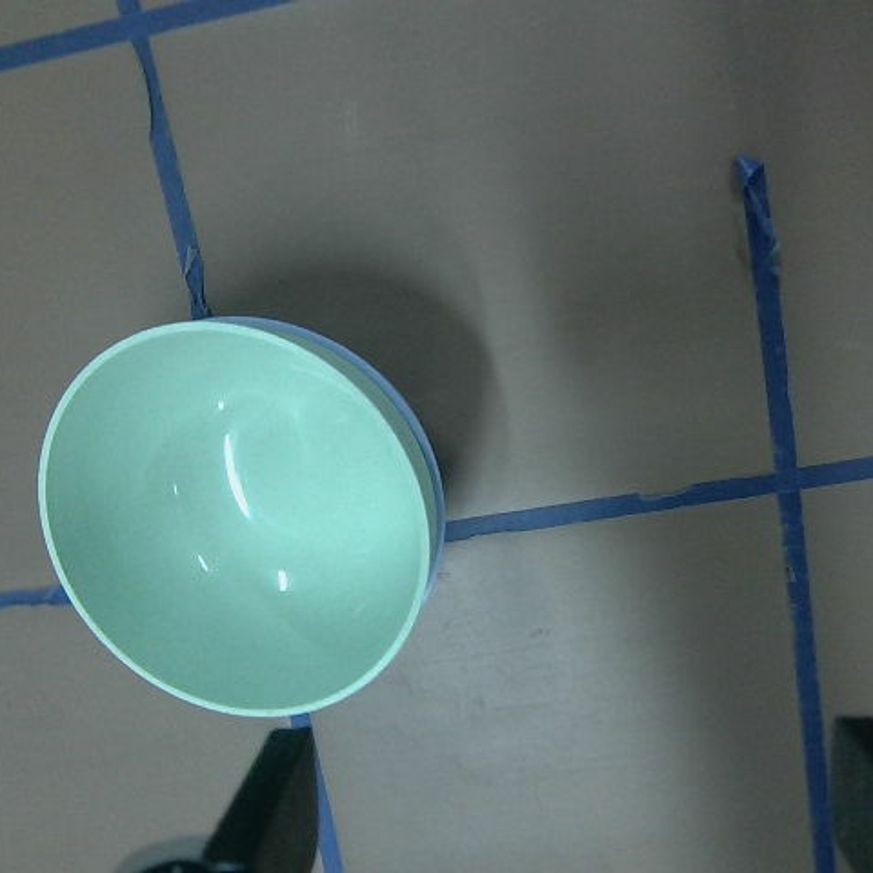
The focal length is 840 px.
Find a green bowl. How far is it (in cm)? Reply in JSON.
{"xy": [244, 495], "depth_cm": 38.8}
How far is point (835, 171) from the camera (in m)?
0.355
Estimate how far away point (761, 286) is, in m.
0.366
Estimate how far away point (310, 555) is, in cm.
38.7
